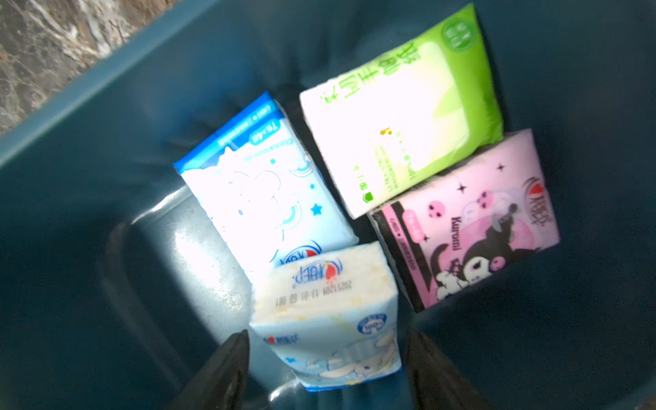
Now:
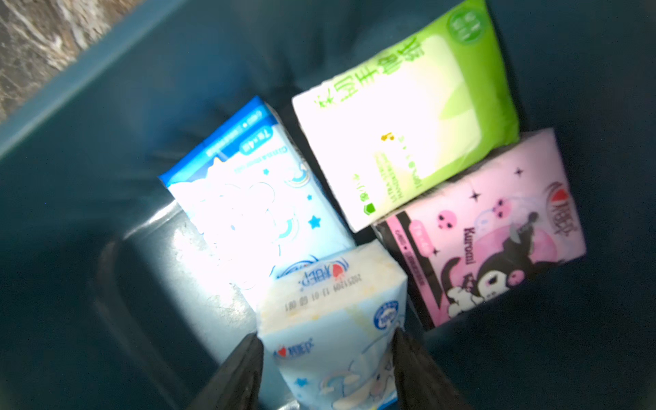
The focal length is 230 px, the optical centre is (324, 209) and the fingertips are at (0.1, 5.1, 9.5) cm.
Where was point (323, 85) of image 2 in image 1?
[329, 82]
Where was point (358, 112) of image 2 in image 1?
[359, 108]
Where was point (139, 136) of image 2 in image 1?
[155, 126]
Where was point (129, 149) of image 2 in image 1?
[144, 137]
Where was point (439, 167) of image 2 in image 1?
[431, 161]
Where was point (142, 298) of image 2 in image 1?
[149, 280]
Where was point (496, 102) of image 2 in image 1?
[483, 104]
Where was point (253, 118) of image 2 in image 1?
[262, 111]
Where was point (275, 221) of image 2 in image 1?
[280, 207]
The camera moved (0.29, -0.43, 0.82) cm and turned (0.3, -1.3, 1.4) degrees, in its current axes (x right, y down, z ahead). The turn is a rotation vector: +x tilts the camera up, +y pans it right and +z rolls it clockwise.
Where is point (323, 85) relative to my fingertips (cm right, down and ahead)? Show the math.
In image 1: (329, 82)
Lens distortion: small
Corrected for the turn = (329, 82) rotated by (-0.3, 1.3, -1.4) degrees = (331, 83)
Disparity in x = 331 - 323 = 8 px, too small to triangulate
Depth by eye ≈ 8.2 cm
Right of the camera ≈ 0.0 cm
Down from the camera ≈ -4.1 cm
From the fingertips = (right, down, depth) - fingertips = (0.0, -4.1, 8.2) - (0.1, 5.1, 9.5) = (-0.1, -9.2, -1.3) cm
Between the fingers? no
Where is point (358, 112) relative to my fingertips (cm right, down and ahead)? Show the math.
In image 1: (359, 108)
Lens distortion: small
Corrected for the turn = (359, 108) rotated by (-0.3, 1.3, -1.4) degrees = (362, 108)
Disparity in x = 362 - 358 = 4 px, too small to triangulate
Depth by eye ≈ 8.0 cm
Right of the camera ≈ 1.2 cm
Down from the camera ≈ -3.2 cm
From the fingertips = (right, down, depth) - fingertips = (1.2, -3.2, 8.0) - (0.1, 5.1, 9.5) = (1.1, -8.3, -1.5) cm
Between the fingers? no
